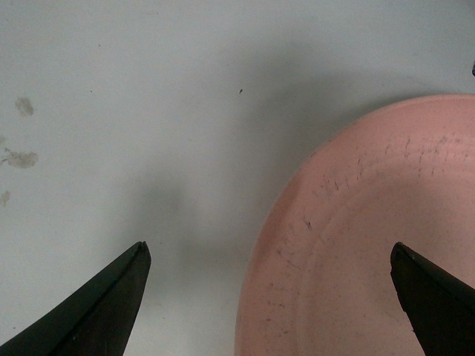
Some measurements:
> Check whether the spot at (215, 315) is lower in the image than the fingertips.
Yes.
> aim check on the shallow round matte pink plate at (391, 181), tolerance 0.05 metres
No.
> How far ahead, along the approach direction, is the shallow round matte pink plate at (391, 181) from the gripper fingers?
Something like 5.9 centimetres.
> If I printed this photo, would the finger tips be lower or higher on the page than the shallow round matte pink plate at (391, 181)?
The finger tips are lower in the photo.
